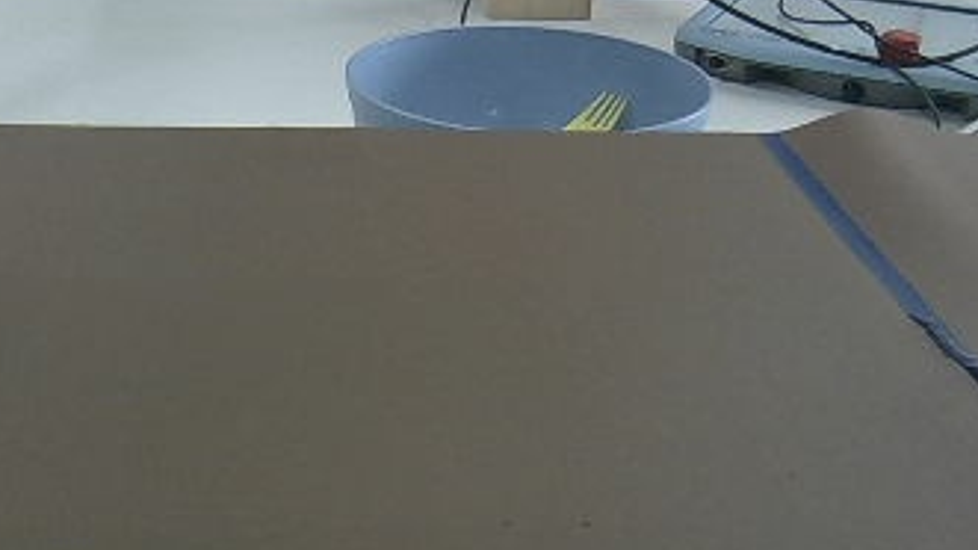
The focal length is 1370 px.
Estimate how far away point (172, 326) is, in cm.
45.9
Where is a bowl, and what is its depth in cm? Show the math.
Position in the image: (468, 75)
Edge pixels: (347, 76), (710, 81)
Apparent size = √((710 − 347)² + (81 − 76)²) = 363 px
Actual size ≈ 19.6 cm
Distance = focal length × actual size ÷ apparent size = 1370 × 19.6 ÷ 363 = 74.0 cm
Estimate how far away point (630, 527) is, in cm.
37.0
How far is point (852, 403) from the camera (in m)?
0.43
